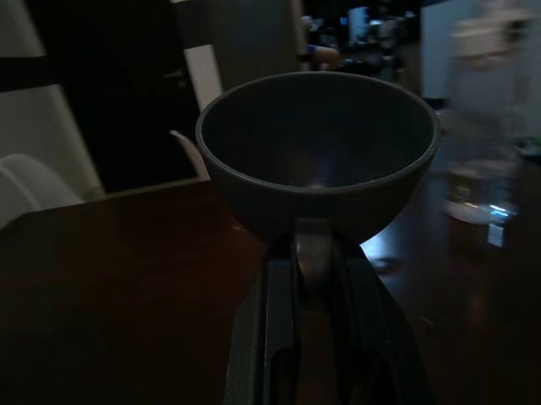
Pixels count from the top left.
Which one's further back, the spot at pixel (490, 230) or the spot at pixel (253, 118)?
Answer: The spot at pixel (490, 230).
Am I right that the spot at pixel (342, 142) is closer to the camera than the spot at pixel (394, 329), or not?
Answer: No.
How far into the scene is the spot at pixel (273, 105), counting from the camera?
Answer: 6.4 inches.
